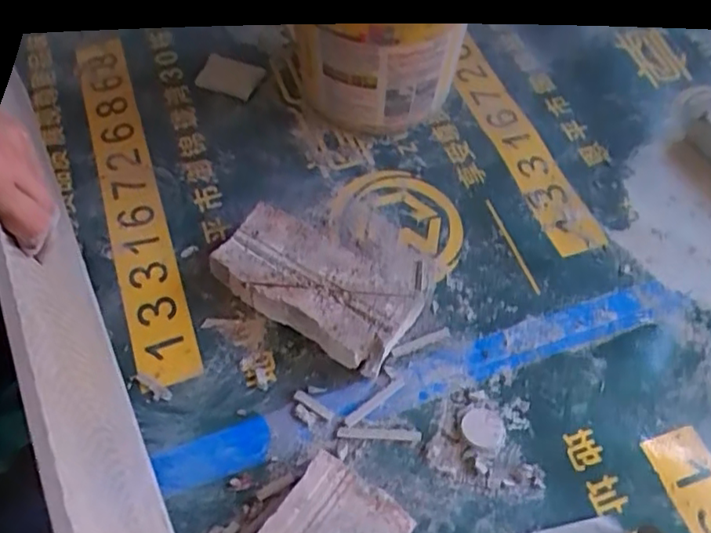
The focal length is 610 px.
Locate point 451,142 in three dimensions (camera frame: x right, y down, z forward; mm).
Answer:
(124, -161, 795)

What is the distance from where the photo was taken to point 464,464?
23.70 inches

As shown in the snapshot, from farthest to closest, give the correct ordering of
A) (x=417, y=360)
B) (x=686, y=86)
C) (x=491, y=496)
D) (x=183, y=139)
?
(x=686, y=86)
(x=183, y=139)
(x=417, y=360)
(x=491, y=496)

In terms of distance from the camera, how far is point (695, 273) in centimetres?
74.9

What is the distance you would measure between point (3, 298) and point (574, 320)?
1.885 feet

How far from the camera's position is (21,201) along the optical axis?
37.5 cm

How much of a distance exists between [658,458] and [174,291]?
533 mm

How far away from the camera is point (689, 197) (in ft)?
2.600

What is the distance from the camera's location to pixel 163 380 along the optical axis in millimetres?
636

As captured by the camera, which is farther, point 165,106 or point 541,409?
point 165,106

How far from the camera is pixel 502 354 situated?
0.675 m

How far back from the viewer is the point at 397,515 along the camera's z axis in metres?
0.538

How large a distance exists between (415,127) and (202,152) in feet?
0.902

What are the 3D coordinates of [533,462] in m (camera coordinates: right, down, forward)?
(0.175, 0.192, 0.605)

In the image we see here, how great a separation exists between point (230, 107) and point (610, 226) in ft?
1.705

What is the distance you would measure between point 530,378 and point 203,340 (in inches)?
13.79

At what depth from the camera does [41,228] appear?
0.379 meters

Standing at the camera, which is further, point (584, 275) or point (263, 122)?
point (263, 122)

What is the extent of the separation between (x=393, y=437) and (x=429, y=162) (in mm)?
358

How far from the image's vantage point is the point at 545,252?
2.392 ft

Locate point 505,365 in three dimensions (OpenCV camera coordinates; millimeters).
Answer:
(161, 107, 661)

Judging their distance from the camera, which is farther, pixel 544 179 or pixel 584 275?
pixel 544 179

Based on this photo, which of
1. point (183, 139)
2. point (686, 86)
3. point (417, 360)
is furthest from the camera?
point (686, 86)
